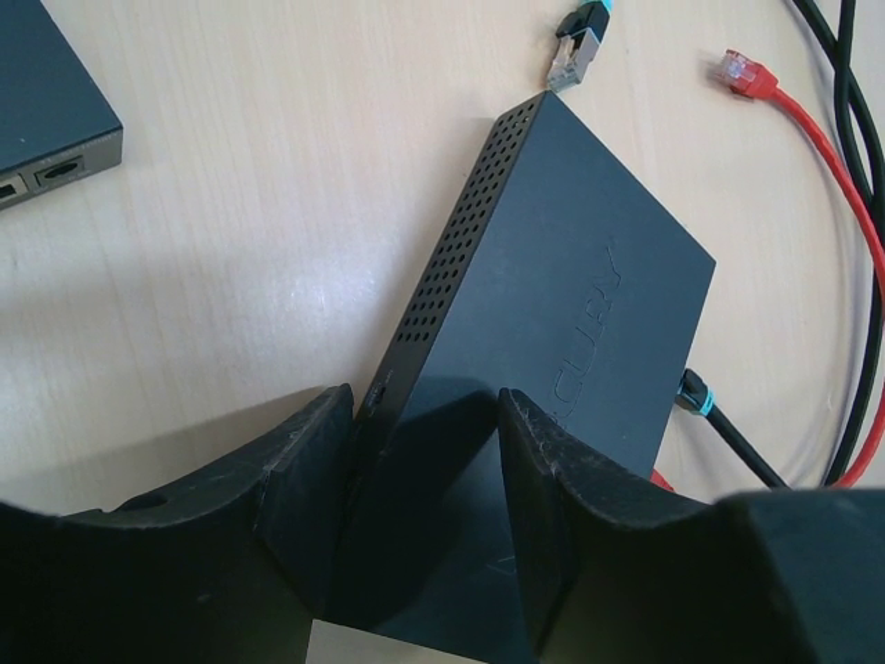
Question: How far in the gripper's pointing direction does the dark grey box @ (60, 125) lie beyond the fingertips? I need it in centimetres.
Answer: 0.9 centimetres.

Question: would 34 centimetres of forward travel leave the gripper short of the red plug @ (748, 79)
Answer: No.

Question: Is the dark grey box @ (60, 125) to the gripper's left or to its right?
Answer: Left.

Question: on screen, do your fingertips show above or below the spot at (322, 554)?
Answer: Above.

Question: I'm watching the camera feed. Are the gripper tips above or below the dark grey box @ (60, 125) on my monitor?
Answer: Below.

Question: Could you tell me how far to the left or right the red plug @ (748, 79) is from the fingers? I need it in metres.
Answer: 0.147 metres to the right.

